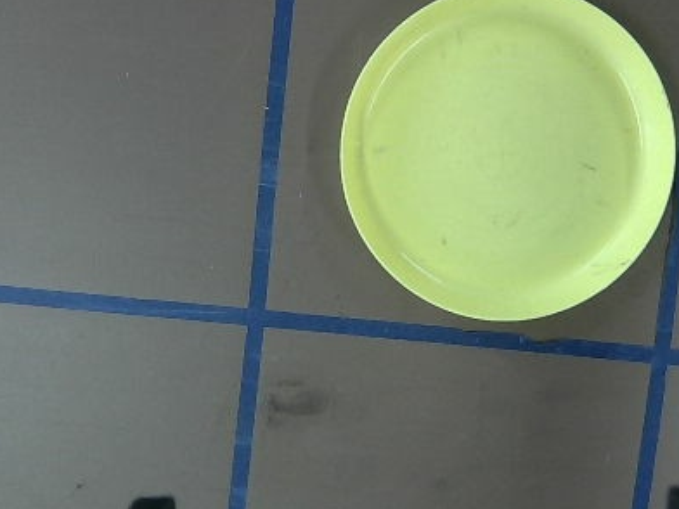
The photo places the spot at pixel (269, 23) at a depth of 44.2 cm.
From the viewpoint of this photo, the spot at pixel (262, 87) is 44.8 cm away.
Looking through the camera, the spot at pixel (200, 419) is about 47.4 cm away.
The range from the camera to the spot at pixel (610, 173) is 45.1 cm.
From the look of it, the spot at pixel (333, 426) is 47.5 cm from the camera.
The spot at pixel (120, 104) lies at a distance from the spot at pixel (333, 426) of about 22.2 cm.
